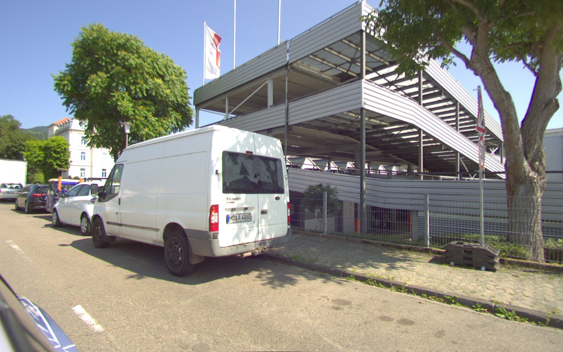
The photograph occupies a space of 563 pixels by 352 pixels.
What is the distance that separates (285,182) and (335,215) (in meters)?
2.38

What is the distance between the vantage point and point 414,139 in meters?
16.7

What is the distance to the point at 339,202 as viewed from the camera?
8481 mm

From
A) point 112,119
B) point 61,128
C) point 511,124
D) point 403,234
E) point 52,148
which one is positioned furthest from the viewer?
point 61,128

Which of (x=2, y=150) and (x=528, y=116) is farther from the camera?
(x=2, y=150)

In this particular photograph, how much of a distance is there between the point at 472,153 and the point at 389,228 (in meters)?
10.3

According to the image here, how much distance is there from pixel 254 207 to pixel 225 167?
85cm

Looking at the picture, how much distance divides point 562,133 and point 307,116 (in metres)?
54.0

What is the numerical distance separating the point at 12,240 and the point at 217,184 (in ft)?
22.9

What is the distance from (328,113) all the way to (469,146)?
12114 millimetres

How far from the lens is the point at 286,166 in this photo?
5566 millimetres

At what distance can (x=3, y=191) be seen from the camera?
21052 millimetres

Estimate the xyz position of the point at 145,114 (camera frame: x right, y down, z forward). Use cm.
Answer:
(-858, -383, 1902)

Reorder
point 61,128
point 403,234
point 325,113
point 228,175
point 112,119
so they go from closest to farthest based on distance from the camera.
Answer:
point 228,175
point 325,113
point 112,119
point 403,234
point 61,128

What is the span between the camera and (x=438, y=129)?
1581cm

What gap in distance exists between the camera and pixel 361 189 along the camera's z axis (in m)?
11.9

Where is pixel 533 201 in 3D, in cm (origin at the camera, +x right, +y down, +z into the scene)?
(571, 57, 653)

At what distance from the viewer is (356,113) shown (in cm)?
1289

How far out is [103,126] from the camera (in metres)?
20.7

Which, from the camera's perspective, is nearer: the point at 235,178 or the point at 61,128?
the point at 235,178

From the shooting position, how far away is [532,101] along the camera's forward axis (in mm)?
6767

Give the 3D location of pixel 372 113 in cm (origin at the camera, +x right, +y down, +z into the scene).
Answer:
(429, -266, 1311)
